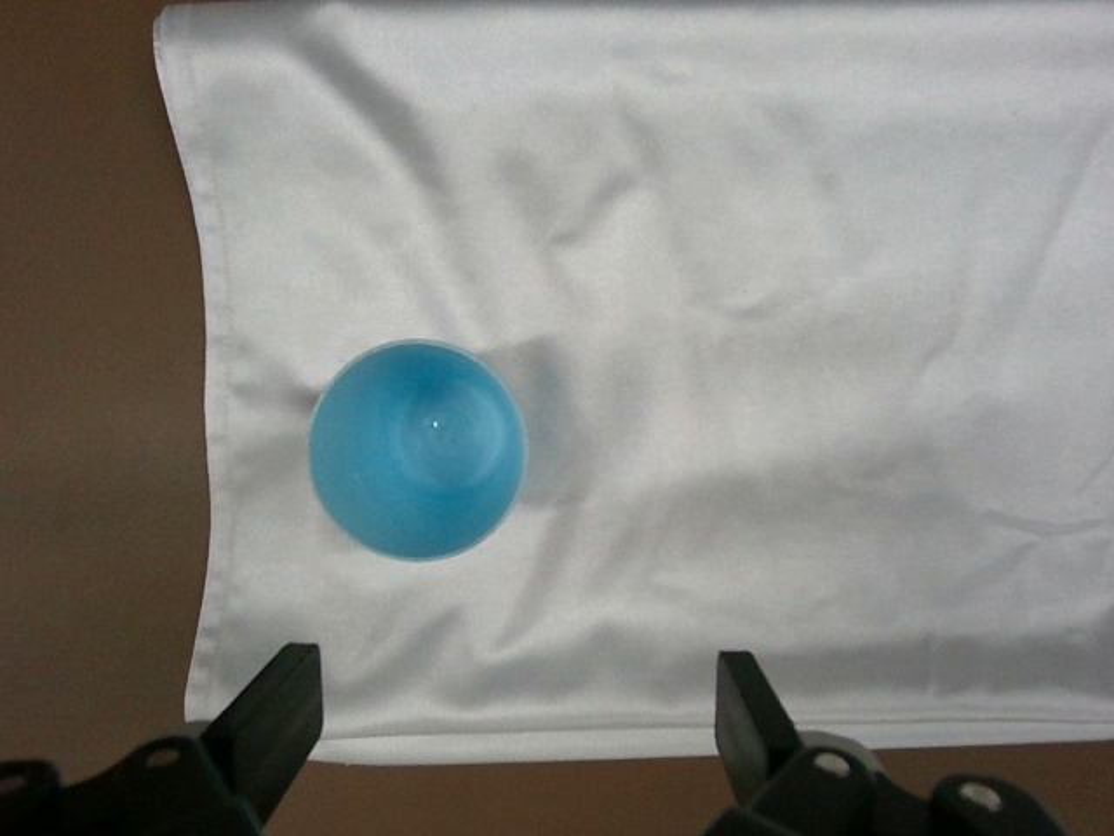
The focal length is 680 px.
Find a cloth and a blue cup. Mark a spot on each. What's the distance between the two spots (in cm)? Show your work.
Cloth: at (775, 256), depth ≈ 31.2 cm
Blue cup: at (415, 431), depth ≈ 31.1 cm
Difference across the image ≈ 18.5 cm
Depth difference = 31.2 − 31.1 = 0.1 cm
Total distance = √(difference across the image² + depth difference²) = √(18.5² + 0.1²) = 18.5 cm
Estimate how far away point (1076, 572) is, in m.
0.32
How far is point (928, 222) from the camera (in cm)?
31.3
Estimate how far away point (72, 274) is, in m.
0.31
